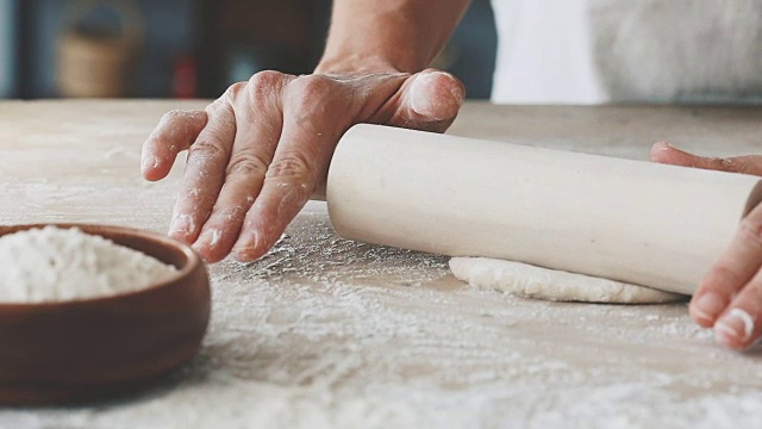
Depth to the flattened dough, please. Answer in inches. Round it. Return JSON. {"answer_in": 32}
